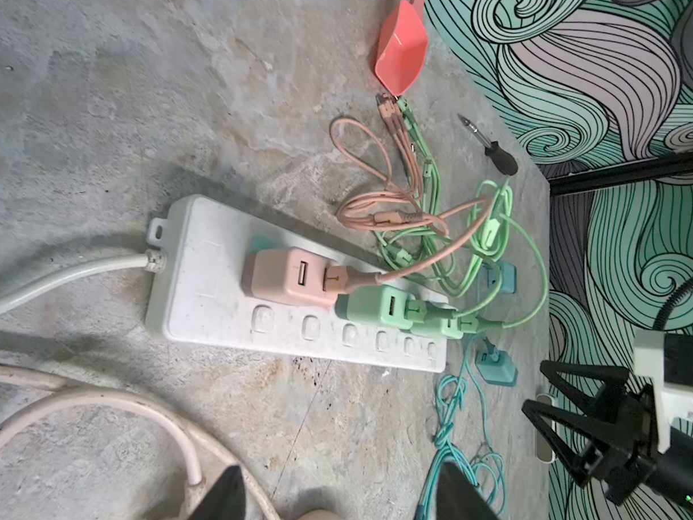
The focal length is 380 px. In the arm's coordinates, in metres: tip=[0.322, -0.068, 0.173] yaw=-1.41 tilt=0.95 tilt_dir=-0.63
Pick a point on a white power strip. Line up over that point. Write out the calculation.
White power strip: pixel (207, 236)
Spot straight below the gripper: (144, 405)
Offset right in the image ≈ 0.030 m
Offset up in the image ≈ 0.082 m
Image right, in the arm's axes = (cos(yaw), sin(yaw)) = (cos(-1.41), sin(-1.41)) = (0.160, -0.987)
Image up, in the arm's axes = (-sin(yaw), cos(yaw)) = (0.987, 0.160)
Move = offset right · image right + offset up · image up = 0.030 · (0.160, -0.987) + 0.082 · (0.987, 0.160) = (0.086, -0.016) m
Target = tip + move = (0.322, -0.068) + (0.086, -0.016) = (0.408, -0.084) m
Length of the move = √(0.086² + (-0.016)²) = 0.087 m
Lined up to begin with (within 0.02 m)? 0.087 ≥ 0.02, so no
